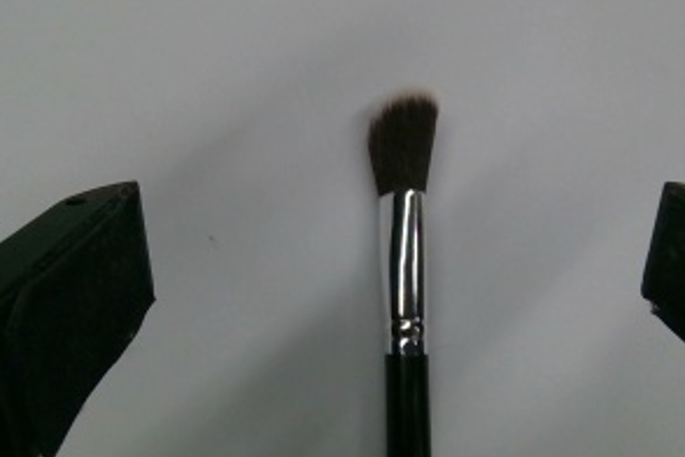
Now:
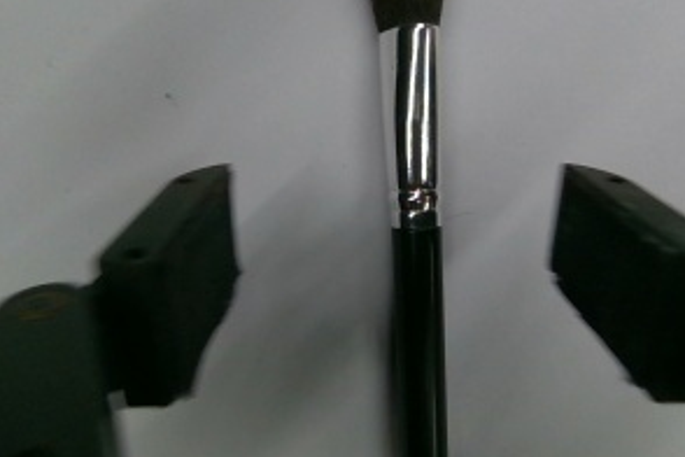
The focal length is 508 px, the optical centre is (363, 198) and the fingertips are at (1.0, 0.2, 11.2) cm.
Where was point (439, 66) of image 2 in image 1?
[425, 222]
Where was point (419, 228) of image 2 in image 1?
[409, 354]
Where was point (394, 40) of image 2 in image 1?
[391, 201]
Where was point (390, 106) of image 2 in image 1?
[386, 253]
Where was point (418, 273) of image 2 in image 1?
[405, 396]
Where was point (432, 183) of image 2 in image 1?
[419, 317]
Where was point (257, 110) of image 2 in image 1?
[278, 253]
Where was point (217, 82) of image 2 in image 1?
[249, 230]
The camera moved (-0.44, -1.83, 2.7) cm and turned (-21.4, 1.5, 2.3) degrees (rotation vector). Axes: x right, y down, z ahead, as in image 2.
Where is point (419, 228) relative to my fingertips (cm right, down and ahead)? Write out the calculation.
Same point in image 1: (409, 354)
Lens distortion: small
With the camera's turn undone = (409, 354) rotated by (21.4, -1.5, -2.3) degrees = (396, 158)
Shift in y = 158 − 228 = -70 px
Pixels from centre = 158 − 198 = -40 px
Depth = (focal length × move down − pixels from centre × move ahead) / shift = (508 × (-1.83) − (-40) × 2.7) / (-70) = (-929.64 − (-108)) / (-70) = -821.64 / (-70) = 11.7 cm
Right of the camera = (x − centre x) × depth / focal length = (419 − 363) × 11.7 / 508 = 1.3 cm
Down from the camera = (y − centre y) × depth / focal length = (228 − 198) × 11.7 / 508 = 0.7 cm
Offset = (right, down, depth) − fingertips = (1.3, 0.7, 11.7) − (1.0, 0.2, 11.2) = (0.3, 0.5, 0.5) cm
Between the fingers? yes
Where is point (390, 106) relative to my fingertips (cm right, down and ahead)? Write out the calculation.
Same point in image 1: (386, 253)
Lens distortion: small
With the camera's turn undone = (386, 253) rotated by (21.4, -1.5, -2.3) degrees = (371, 59)
Shift in y = 59 − 106 = -47 px
Pixels from centre = 59 − 198 = -139 px
Depth = (focal length × move down − pixels from centre × move ahead) / shift = (508 × (-1.83) − (-139) × 2.7) / (-47) = (-929.64 − (-375.3)) / (-47) = -554.34 / (-47) = 11.8 cm
Right of the camera = (x − centre x) × depth / focal length = (390 − 363) × 11.8 / 508 = 0.6 cm
Down from the camera = (y − centre y) × depth / focal length = (106 − 198) × 11.8 / 508 = -2.1 cm
Offset = (right, down, depth) − fingertips = (0.6, -2.1, 11.8) − (1.0, 0.2, 11.2) = (-0.4, -2.3, 0.6) cm
Between the fingers? no
